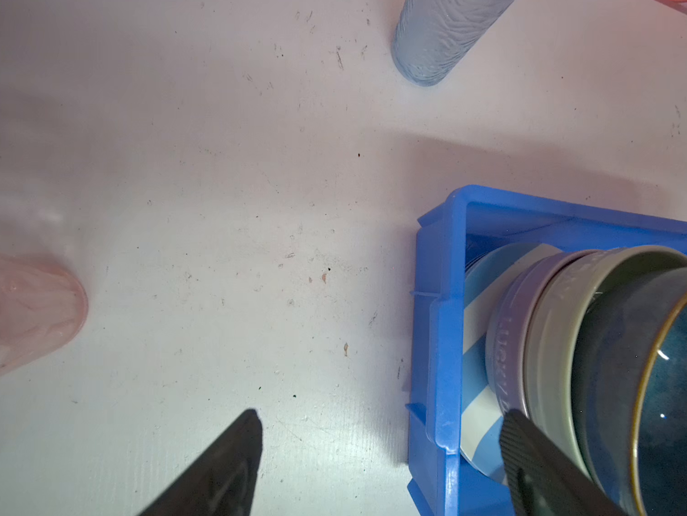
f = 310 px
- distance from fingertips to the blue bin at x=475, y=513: 20.9 cm.
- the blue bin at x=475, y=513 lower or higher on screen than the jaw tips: Lower.
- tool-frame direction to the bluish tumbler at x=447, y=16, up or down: Up.
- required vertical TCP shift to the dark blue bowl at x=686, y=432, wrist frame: Down: 10.4 cm.
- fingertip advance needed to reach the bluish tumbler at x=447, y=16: 22.8 cm.
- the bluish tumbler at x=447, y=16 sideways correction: Right: 5.4 cm.
